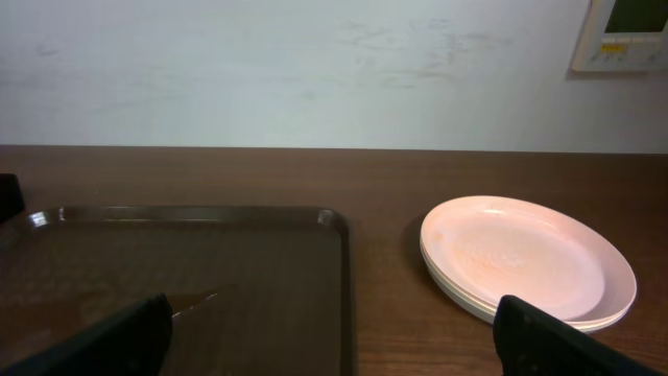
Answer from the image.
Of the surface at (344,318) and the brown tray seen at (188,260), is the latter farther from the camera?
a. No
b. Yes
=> b.
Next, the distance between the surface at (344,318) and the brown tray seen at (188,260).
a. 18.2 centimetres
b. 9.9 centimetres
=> a.
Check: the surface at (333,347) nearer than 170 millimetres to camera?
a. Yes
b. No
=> b.
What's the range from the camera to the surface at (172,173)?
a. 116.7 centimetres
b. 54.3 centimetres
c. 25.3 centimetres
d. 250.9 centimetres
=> b.
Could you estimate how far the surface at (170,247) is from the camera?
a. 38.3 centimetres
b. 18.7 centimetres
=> a.
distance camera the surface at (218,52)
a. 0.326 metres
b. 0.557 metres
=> b.
